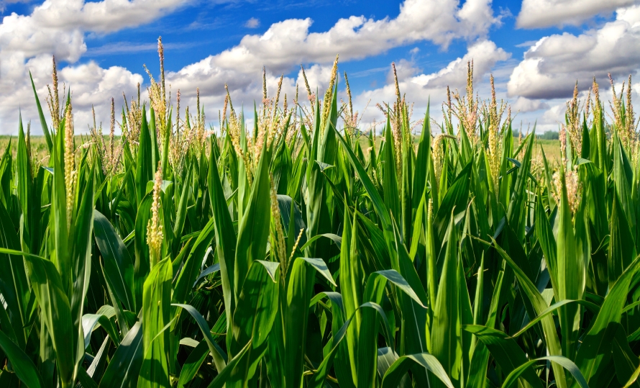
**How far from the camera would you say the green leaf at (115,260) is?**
1.493 meters.

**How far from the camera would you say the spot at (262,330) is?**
1.208 meters.

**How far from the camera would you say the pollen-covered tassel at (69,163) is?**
1.151 meters.

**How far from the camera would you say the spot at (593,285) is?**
1.623 meters.

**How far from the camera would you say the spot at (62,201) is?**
1.151 meters.

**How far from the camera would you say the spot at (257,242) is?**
1.209 meters.

